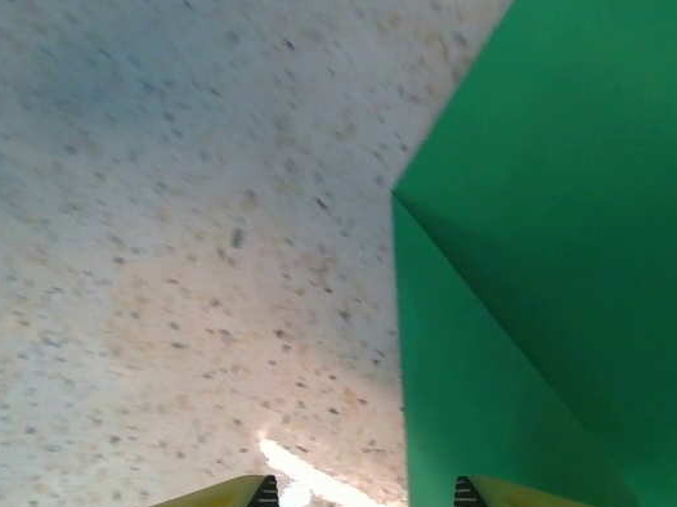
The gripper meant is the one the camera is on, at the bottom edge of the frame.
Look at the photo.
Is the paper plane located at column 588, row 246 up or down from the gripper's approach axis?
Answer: up
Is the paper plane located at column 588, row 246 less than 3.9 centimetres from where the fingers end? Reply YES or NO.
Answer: NO
